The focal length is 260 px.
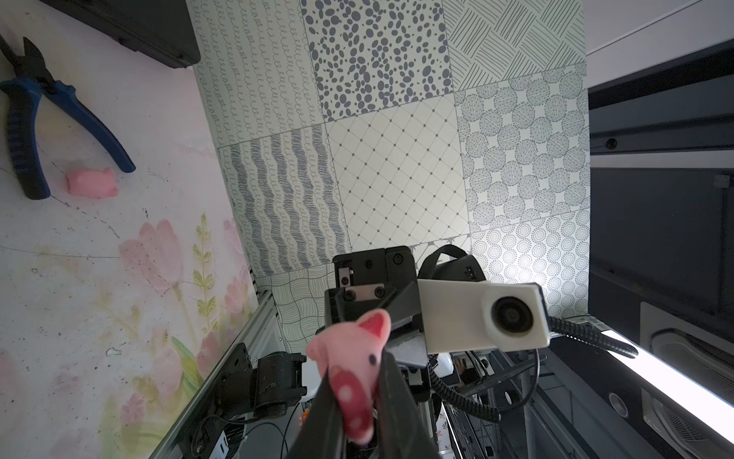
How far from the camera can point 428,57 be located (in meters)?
0.65

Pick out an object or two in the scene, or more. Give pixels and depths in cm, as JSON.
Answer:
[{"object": "pliers", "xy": [59, 103], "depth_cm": 28.3}]

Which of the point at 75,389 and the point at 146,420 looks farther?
the point at 146,420

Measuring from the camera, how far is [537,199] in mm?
716

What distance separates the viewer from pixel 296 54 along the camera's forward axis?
2.122 feet

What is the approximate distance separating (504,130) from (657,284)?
2553 millimetres

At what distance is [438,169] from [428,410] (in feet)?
1.92

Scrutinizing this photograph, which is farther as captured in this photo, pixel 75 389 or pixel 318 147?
pixel 318 147

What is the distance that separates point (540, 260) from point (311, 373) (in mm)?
696

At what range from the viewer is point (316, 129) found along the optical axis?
678mm

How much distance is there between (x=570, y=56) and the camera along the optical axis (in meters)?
0.65

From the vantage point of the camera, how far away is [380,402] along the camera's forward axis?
0.07 metres

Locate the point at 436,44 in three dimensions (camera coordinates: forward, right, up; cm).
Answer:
(64.0, 18.5, 41.5)

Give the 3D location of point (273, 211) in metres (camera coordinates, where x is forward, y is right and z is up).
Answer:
(0.721, -0.246, 0.032)

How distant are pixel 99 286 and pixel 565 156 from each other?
0.97m

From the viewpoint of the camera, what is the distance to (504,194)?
712 millimetres

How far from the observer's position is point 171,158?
45.6 cm

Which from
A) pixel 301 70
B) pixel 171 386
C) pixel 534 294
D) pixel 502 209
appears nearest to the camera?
pixel 534 294
